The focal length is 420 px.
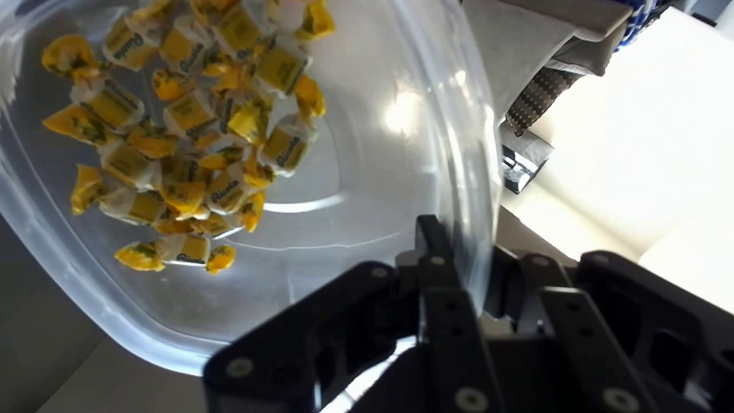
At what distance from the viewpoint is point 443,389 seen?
71 millimetres

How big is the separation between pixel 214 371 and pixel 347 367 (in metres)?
0.040

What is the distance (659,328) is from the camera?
102 mm

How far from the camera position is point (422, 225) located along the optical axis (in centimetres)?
15.9

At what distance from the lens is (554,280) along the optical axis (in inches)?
4.65

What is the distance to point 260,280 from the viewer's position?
0.755 feet

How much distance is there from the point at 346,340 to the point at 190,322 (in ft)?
0.475

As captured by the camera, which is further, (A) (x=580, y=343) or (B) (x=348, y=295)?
(B) (x=348, y=295)

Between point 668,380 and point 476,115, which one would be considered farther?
point 476,115

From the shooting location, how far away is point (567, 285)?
0.382 feet

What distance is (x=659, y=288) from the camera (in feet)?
0.365

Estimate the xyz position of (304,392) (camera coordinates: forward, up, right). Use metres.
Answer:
(0.086, -0.038, -0.013)

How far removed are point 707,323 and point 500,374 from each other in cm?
5.5

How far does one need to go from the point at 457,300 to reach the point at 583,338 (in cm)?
2.7

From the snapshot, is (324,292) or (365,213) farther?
(365,213)

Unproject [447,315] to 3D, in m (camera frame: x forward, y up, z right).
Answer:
(0.095, -0.024, 0.018)

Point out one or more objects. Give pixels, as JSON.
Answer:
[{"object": "candy", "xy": [188, 132]}, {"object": "translucent plastic bowl", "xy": [367, 172]}]

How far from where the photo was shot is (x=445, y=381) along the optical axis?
0.072m
